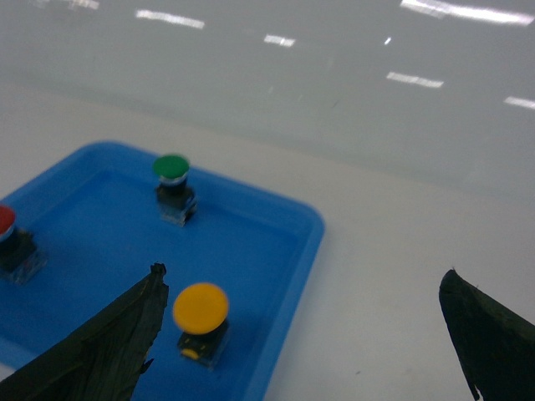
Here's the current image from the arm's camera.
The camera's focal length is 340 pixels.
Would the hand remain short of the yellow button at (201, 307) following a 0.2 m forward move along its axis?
no
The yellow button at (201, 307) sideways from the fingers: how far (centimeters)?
left by 6.2 cm
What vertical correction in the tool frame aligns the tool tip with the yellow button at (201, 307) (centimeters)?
down by 11.0 cm
